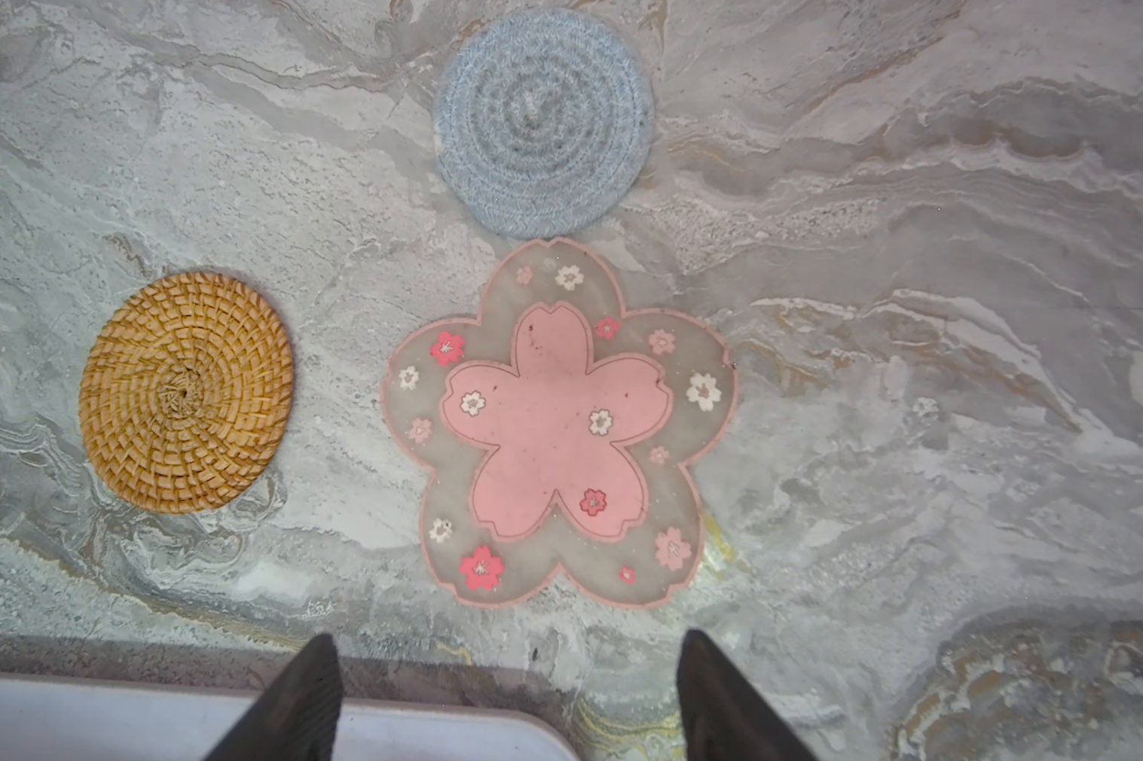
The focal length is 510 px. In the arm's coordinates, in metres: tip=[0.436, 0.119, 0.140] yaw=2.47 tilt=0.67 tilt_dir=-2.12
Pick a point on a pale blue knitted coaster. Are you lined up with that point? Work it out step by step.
Pale blue knitted coaster: pixel (542, 102)
Going straight down, the gripper lands at: (531, 567)
Offset right in the picture ≈ 0.007 m
Offset up in the picture ≈ 0.201 m
Picture right, in the arm's axes = (cos(yaw), sin(yaw)) = (cos(2.47), sin(2.47)) = (-0.783, 0.622)
Picture up, in the arm's axes = (-sin(yaw), cos(yaw)) = (-0.622, -0.783)
Move = offset right × picture right + offset up × picture up = 0.007 × (-0.783, 0.622) + 0.201 × (-0.622, -0.783) = (-0.131, -0.153) m
Target = tip + move = (0.436, 0.119) + (-0.131, -0.153) = (0.305, -0.034) m
Length of the move = √((-0.131)² + (-0.153)²) = 0.201 m
Lined up (within 0.02 m)? 0.201 ≥ 0.02, so no
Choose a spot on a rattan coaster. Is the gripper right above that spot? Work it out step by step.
Rattan coaster: pixel (186, 391)
Going straight down, the gripper lands at: (531, 567)
Offset right in the picture ≈ -0.163 m
Offset up in the picture ≈ 0.071 m
Picture right, in the arm's axes = (cos(yaw), sin(yaw)) = (cos(2.47), sin(2.47)) = (-0.783, 0.622)
Picture up, in the arm's axes = (-sin(yaw), cos(yaw)) = (-0.622, -0.783)
Move = offset right × picture right + offset up × picture up = -0.163 × (-0.783, 0.622) + 0.071 × (-0.622, -0.783) = (0.083, -0.157) m
Target = tip + move = (0.436, 0.119) + (0.083, -0.157) = (0.519, -0.038) m
Length of the move = √(0.083² + (-0.157)²) = 0.178 m
Lined up (within 0.02 m)? 0.178 ≥ 0.02, so no
